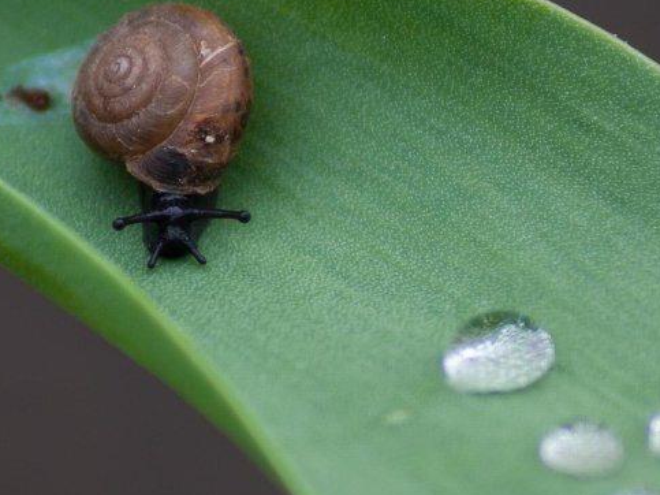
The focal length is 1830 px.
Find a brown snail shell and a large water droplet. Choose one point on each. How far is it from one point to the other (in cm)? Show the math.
Brown snail shell: pixel (166, 97), depth ≈ 9.9 cm
Large water droplet: pixel (498, 353), depth ≈ 8.5 cm
Offset in the image plane ≈ 2.2 cm
Depth offset = 9.9 − 8.5 = 1.4 cm
Total distance = √(offset in the image plane² + depth offset²) = √(2.2² + 1.4²) = 2.6 cm
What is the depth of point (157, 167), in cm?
10.2
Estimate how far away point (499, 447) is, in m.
0.081
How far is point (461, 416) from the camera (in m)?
0.082
